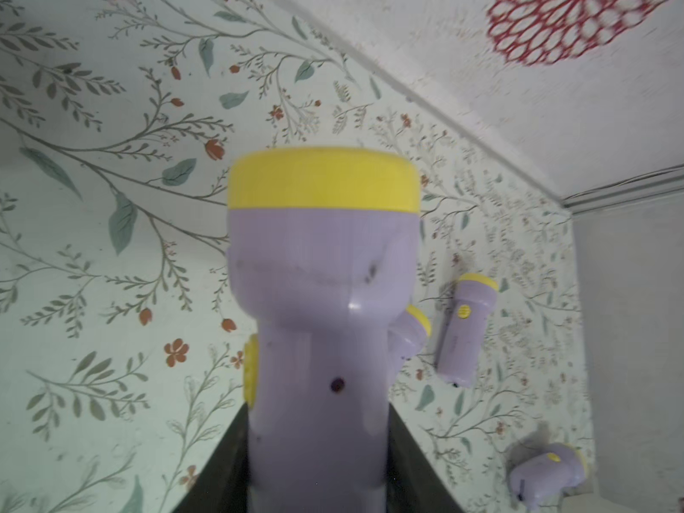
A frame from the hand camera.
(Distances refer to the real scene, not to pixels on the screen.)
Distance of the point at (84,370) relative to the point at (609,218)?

88.5 centimetres

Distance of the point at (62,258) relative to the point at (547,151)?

66.7 centimetres

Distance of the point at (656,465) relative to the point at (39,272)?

87.0 centimetres

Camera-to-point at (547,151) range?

53.0 centimetres

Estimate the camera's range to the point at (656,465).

53.5 centimetres

